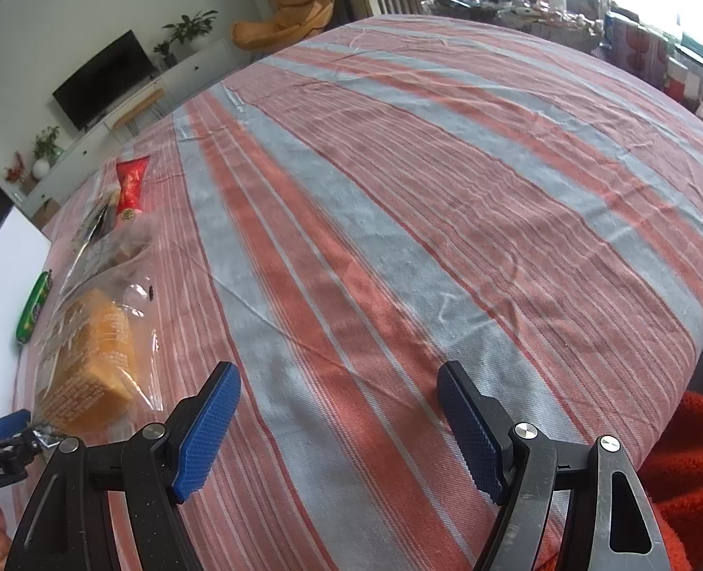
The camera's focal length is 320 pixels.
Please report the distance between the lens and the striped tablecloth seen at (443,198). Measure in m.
roughly 0.175 metres
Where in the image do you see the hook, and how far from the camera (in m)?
not in this picture
